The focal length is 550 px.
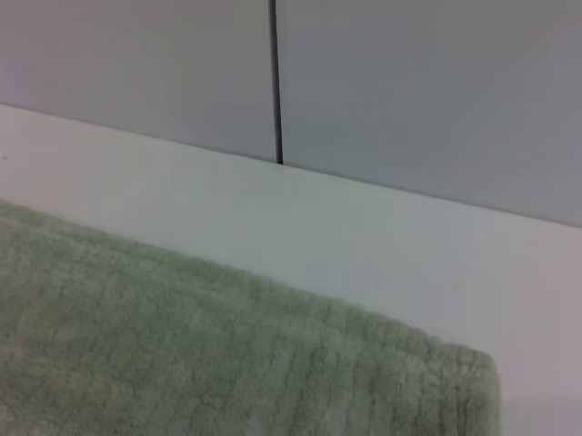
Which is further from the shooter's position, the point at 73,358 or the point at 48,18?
the point at 48,18

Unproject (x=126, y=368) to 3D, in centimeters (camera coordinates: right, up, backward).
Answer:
(-6.8, -6.0, -22.3)

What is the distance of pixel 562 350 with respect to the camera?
0.233 m

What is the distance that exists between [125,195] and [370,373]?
6.32 inches

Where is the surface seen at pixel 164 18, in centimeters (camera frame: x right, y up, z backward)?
(-6.3, 9.5, -26.1)

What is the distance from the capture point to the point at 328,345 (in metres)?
0.229

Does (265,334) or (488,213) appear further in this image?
(488,213)

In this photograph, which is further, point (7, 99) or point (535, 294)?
point (7, 99)

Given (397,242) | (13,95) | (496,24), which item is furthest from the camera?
(13,95)

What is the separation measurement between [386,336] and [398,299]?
24mm

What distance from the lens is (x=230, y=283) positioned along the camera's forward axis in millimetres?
249

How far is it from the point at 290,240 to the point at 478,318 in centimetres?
9.4

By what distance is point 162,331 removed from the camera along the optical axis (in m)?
0.233

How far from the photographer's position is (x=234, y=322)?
23.6 cm

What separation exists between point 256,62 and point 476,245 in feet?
0.455

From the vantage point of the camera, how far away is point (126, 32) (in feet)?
0.902

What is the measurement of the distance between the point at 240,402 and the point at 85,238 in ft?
0.372

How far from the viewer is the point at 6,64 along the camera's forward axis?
0.323m

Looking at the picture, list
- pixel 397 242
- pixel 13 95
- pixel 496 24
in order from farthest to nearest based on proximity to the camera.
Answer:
pixel 13 95
pixel 397 242
pixel 496 24

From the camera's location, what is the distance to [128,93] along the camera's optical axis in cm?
30.8

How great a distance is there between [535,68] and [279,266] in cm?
13.9

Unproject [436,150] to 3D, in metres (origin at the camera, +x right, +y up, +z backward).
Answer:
(0.068, 0.034, -0.270)

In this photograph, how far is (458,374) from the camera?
0.220 meters
